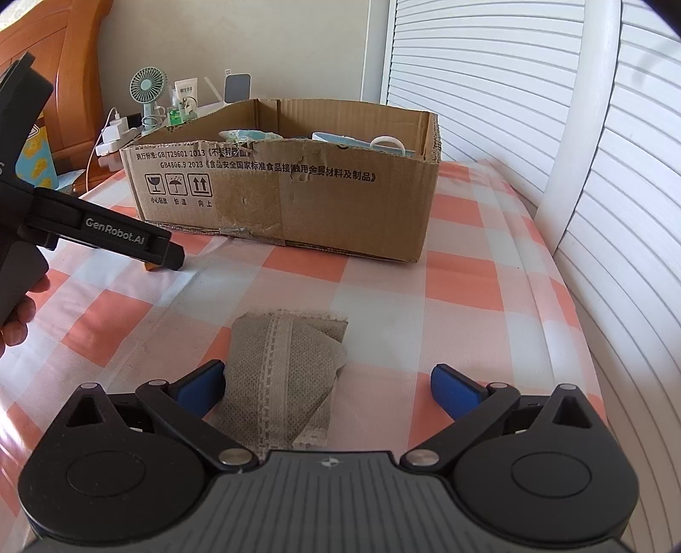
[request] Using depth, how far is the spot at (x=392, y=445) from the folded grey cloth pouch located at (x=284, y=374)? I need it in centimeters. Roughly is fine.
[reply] 6 cm or so.
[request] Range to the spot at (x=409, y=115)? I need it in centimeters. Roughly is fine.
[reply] It's roughly 36 cm from the lens.
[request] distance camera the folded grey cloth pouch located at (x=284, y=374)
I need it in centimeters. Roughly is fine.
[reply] The folded grey cloth pouch located at (x=284, y=374) sits about 13 cm away.
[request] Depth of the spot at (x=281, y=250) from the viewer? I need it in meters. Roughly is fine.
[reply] The camera is 0.23 m from the spot at (x=281, y=250).
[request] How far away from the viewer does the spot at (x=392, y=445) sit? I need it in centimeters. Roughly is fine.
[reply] It's 13 cm away.
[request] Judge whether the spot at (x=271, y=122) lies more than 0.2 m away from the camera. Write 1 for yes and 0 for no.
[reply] 1
